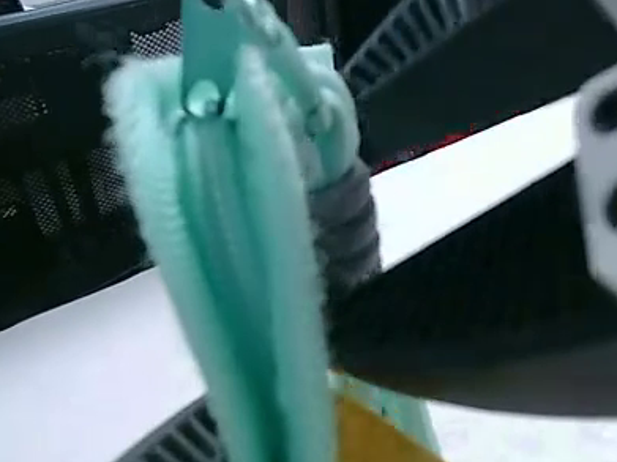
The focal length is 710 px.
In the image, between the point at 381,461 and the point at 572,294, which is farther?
the point at 381,461

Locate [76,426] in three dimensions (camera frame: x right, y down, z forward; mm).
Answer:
(-123, 104, 379)

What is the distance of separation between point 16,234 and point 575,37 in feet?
1.97

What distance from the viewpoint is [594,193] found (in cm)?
7.0

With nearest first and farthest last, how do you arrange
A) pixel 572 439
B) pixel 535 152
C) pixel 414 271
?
pixel 414 271 < pixel 572 439 < pixel 535 152

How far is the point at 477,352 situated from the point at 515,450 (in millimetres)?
255

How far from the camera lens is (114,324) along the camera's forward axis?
1.505 ft

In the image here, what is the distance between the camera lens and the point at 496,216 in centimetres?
9.2

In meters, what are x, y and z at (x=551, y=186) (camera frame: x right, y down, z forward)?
(0.029, -0.005, 0.086)

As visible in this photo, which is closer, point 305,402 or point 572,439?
point 305,402

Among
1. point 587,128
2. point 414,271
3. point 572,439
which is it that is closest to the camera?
point 587,128

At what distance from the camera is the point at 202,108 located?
98mm

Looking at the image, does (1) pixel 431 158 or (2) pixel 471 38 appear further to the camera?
(1) pixel 431 158

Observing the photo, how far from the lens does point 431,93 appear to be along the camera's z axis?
123 mm

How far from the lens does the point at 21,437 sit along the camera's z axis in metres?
0.38

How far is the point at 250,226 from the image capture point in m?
0.09

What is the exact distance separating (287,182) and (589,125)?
38mm

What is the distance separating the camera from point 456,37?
0.12 meters

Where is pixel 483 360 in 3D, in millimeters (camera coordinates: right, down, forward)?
(20, 15, 81)

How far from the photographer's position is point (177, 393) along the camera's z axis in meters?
0.39

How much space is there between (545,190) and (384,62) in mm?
54

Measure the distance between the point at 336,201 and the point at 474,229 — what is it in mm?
33
